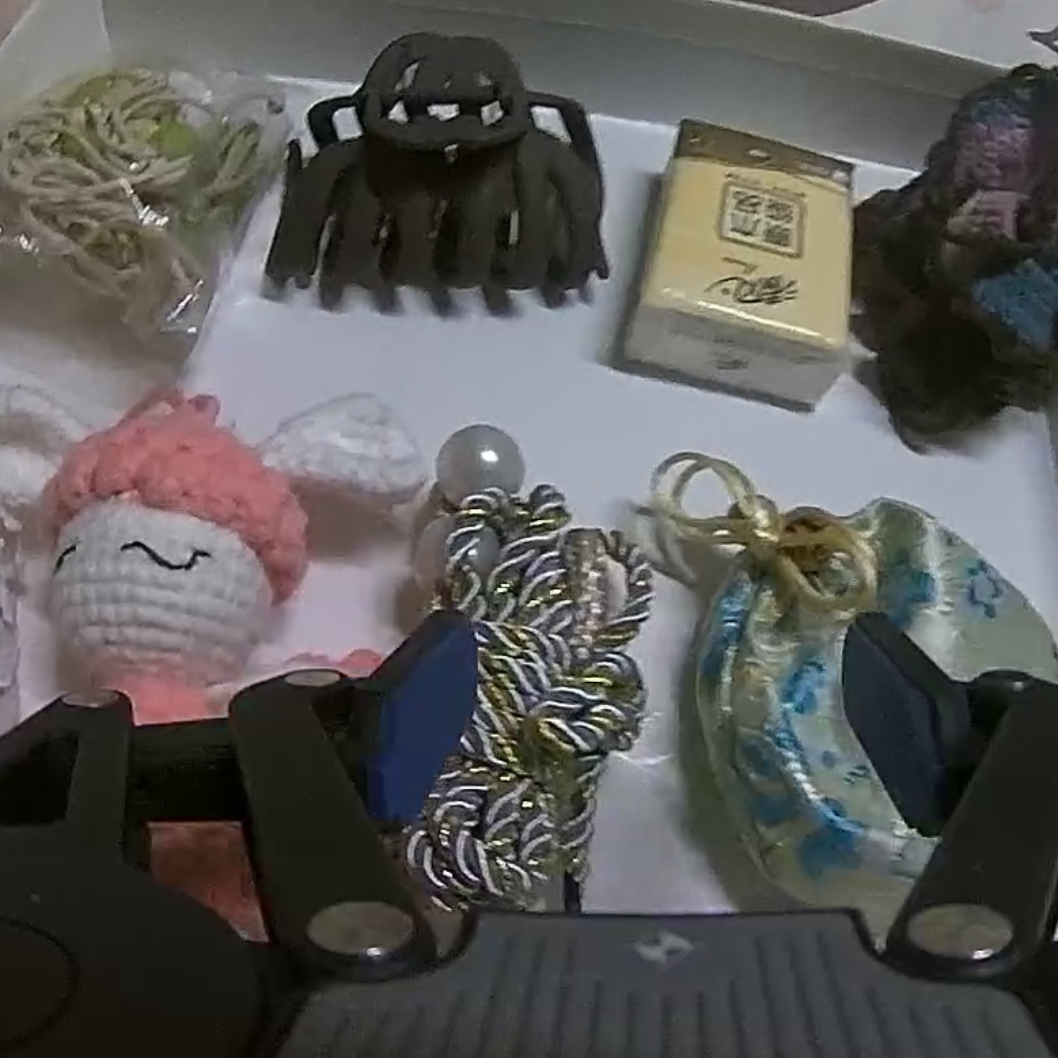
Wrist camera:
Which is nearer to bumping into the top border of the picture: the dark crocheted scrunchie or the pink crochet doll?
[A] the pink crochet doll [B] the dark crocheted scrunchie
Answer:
[B]
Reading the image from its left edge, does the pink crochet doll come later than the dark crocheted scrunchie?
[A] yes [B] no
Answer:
[B]
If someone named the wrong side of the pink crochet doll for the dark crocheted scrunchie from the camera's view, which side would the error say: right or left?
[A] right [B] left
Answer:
[B]
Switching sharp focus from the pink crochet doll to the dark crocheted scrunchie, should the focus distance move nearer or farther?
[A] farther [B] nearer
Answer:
[A]
